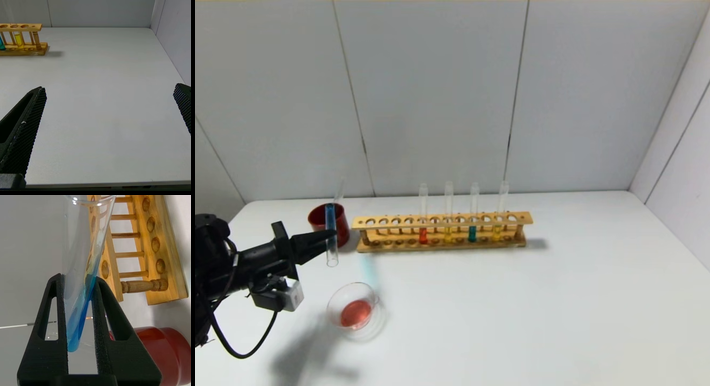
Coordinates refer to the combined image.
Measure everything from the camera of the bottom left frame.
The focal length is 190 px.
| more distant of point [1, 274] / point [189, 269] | point [1, 274] |
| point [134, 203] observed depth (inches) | 11.9 |
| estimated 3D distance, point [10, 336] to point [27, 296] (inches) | 3.6 |
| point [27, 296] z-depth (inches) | 16.2 |
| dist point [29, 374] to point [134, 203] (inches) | 11.7 |
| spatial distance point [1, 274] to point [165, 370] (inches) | 13.9 |
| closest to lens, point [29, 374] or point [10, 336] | point [29, 374] |
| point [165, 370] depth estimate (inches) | 9.0 |
